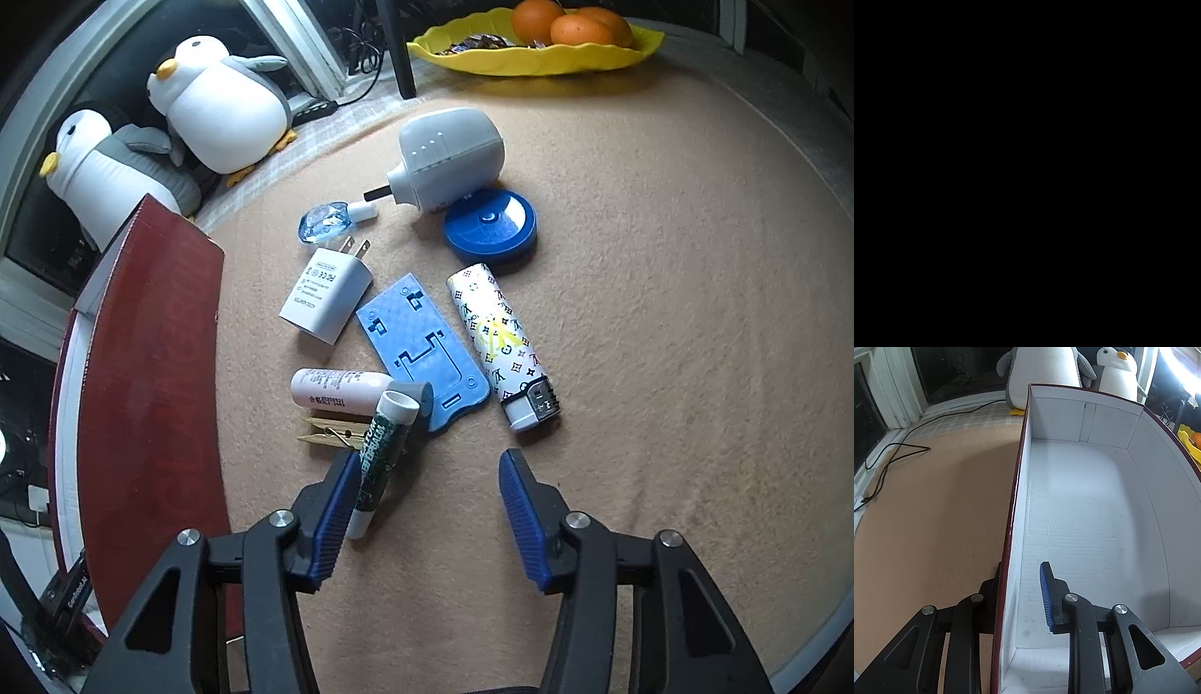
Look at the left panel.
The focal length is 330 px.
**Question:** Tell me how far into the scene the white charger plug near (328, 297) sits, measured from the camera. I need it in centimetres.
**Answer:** About 16.3 centimetres.

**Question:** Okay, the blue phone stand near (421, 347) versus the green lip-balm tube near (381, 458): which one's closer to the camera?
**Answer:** The green lip-balm tube.

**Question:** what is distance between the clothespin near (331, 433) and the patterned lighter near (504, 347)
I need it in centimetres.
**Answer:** About 9.1 centimetres.

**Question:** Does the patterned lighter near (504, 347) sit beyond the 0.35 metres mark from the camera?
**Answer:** No.

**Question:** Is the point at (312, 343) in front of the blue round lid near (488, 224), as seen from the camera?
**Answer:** No.

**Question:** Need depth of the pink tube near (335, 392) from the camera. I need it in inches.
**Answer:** About 5.8 inches.

